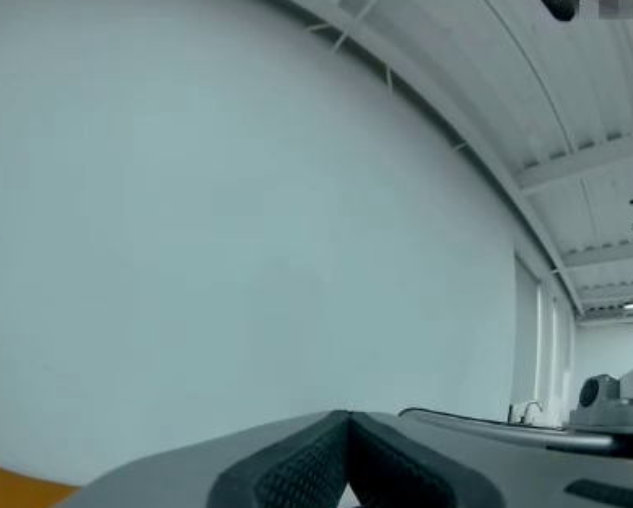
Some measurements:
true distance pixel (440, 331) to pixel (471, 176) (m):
1.23
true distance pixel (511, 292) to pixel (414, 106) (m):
1.56
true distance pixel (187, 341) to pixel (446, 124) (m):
1.86
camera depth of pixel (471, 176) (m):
1.58
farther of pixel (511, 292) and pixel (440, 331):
pixel (511, 292)
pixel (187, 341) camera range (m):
0.55
